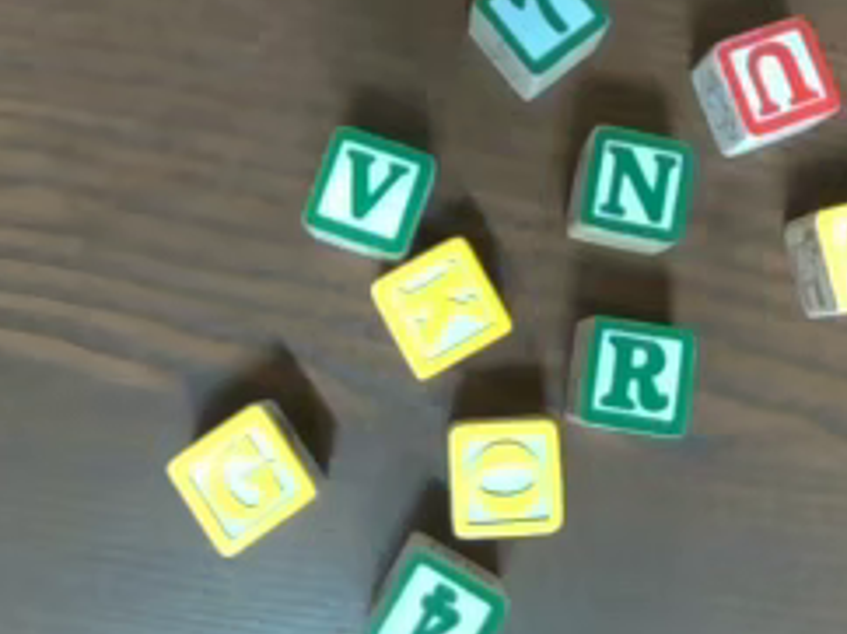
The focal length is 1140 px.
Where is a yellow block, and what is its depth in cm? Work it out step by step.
Location: (439, 306)
Opposite edges: (394, 333), (489, 281)
Apparent size = sqrt((489 - 394)^2 + (333 - 281)^2) = 108 px
True size: about 3.0 cm
Distance from the camera = focal length * true size / apparent size = 1140 * 3.0 / 108 = 31.7 cm
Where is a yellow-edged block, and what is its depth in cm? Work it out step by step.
Location: (502, 446)
Opposite edges: (502, 422), (509, 534)
Apparent size = sqrt((509 - 502)^2 + (534 - 422)^2) = 112 px
True size: about 3.0 cm
Distance from the camera = focal length * true size / apparent size = 1140 * 3.0 / 112 = 30.5 cm
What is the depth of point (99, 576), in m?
0.326
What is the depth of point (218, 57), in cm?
35.4
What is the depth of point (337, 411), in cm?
33.8
